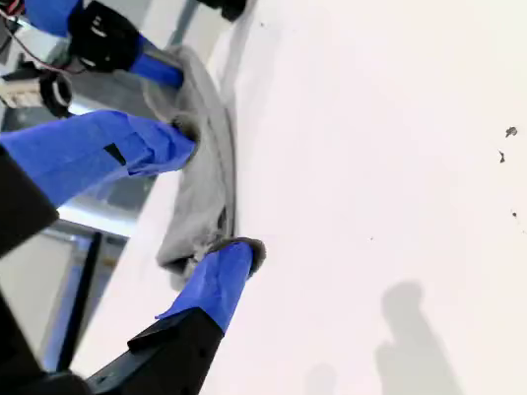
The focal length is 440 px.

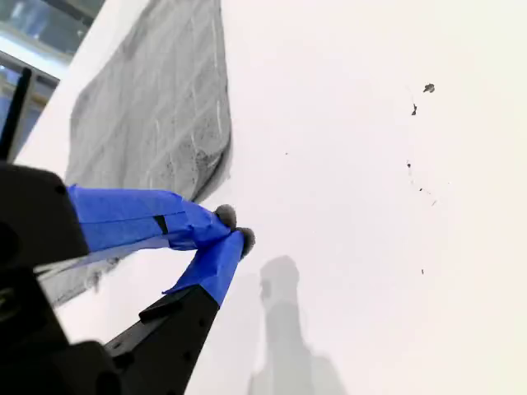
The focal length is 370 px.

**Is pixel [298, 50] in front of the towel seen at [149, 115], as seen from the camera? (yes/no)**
yes

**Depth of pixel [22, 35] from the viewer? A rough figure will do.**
2.38 metres

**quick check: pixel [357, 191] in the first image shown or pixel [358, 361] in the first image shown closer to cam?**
pixel [358, 361] in the first image shown

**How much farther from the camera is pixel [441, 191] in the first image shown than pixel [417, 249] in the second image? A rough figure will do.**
0.05 metres

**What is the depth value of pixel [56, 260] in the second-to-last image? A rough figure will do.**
1.89 metres

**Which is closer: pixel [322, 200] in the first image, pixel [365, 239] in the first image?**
pixel [365, 239] in the first image

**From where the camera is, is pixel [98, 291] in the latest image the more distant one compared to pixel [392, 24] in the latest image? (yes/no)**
yes

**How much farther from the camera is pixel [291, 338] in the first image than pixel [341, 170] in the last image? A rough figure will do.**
0.08 metres

